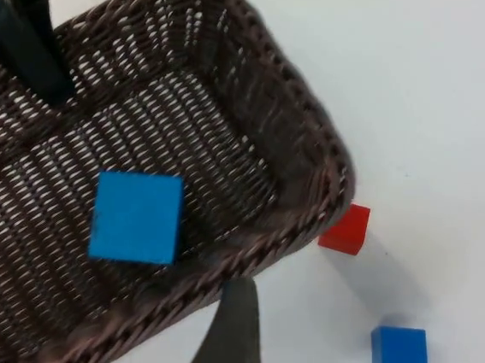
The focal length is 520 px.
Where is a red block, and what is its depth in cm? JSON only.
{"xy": [347, 227], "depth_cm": 37.3}
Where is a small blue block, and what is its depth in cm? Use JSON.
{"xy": [399, 346], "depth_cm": 33.5}
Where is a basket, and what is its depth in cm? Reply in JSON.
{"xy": [297, 142], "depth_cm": 33.0}
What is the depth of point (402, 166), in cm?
42.3
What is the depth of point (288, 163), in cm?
35.7
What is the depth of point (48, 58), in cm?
31.1
